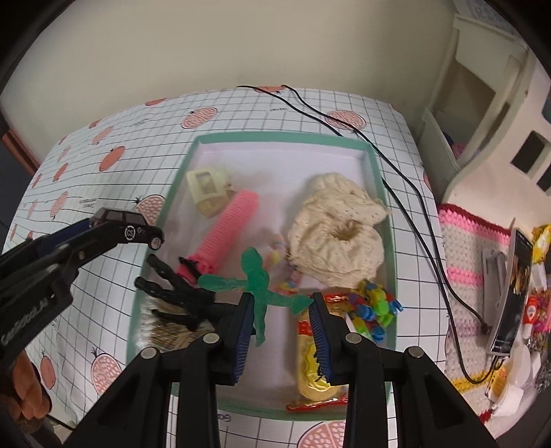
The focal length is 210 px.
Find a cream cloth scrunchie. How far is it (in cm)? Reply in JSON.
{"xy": [335, 244], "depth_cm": 16.9}
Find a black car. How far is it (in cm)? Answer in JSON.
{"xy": [134, 229], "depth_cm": 13.8}
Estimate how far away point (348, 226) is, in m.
0.187
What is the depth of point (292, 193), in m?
0.235
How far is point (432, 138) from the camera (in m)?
0.328
